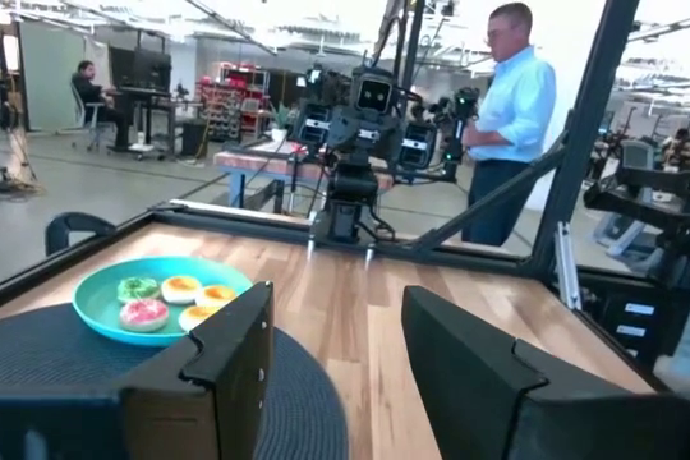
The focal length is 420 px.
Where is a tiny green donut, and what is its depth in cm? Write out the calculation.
Location: (137, 288)
Edges: (118, 290), (160, 290)
Size in the image = 160 - 118 = 42 px
Physical size ≈ 4.8 cm
Distance from the camera = focal length × physical size / size in the image = 420 × 4.8 / 42 = 48.0 cm
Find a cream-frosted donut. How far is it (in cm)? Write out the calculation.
Location: (180, 286)
Edges: (161, 290), (199, 290)
Size in the image = 199 - 161 = 38 px
Physical size ≈ 4.6 cm
Distance from the camera = focal length × physical size / size in the image = 420 × 4.6 / 38 = 50.8 cm
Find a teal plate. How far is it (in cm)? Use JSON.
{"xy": [97, 306], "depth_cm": 47.6}
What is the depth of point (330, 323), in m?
0.52
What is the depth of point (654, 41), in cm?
388.1
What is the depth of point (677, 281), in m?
0.75
